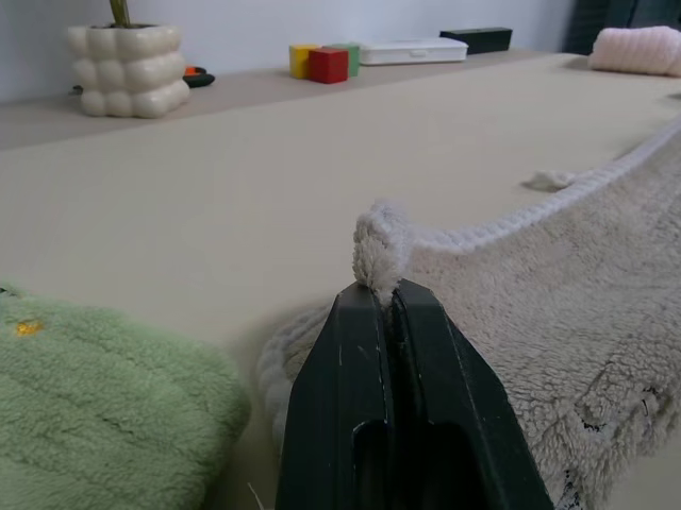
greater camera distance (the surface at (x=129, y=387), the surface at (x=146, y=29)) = surface at (x=146, y=29)
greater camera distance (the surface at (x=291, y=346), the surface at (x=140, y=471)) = surface at (x=291, y=346)
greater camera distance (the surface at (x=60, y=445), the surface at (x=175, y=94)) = surface at (x=175, y=94)
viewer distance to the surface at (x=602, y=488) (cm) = 8
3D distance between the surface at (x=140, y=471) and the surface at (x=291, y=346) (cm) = 5
